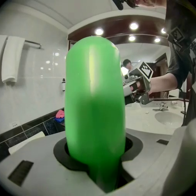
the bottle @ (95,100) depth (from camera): 5.5 cm.
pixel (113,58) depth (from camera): 6.1 cm.
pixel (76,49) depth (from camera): 5.7 cm.
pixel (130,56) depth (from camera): 163.9 cm.
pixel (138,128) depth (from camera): 39.0 cm.
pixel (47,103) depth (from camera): 50.8 cm.
